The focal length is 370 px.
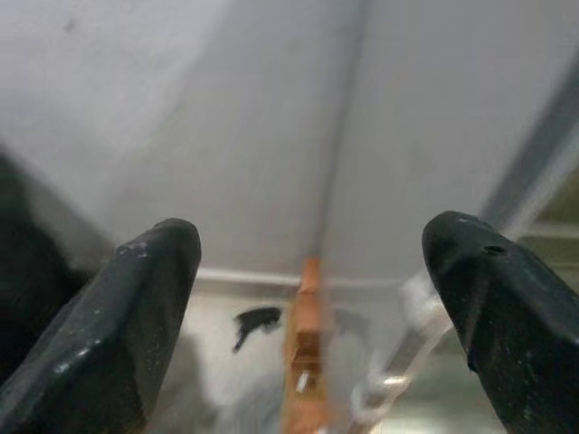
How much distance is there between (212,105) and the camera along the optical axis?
0.620 m

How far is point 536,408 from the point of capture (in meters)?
0.062

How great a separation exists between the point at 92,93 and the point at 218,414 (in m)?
0.672

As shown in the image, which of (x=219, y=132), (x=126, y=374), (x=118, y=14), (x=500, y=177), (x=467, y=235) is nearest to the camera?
(x=126, y=374)

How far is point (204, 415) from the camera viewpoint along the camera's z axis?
0.769m

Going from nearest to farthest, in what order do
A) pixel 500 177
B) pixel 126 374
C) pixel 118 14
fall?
pixel 126 374
pixel 500 177
pixel 118 14

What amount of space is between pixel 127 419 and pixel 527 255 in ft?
0.267

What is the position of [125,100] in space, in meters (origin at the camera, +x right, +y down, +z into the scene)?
(-0.284, -0.200, 0.617)

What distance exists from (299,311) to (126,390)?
2.349 feet

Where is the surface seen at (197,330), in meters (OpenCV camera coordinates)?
(-0.228, 0.271, 0.880)

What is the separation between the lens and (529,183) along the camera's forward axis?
180 mm

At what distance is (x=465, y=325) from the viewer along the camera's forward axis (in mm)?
82

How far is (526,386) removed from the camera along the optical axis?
0.064 m

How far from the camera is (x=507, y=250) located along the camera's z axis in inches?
2.94

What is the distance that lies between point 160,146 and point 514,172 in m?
0.624

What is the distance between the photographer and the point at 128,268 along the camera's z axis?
67 mm

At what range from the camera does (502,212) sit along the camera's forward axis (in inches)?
7.59

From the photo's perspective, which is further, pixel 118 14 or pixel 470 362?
pixel 118 14

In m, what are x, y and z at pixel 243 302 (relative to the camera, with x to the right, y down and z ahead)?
(-0.124, 0.216, 0.934)

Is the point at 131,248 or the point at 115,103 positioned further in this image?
the point at 115,103

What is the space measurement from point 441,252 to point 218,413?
0.814 metres

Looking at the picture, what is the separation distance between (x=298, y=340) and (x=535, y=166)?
0.653m

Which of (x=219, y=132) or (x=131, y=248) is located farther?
(x=219, y=132)
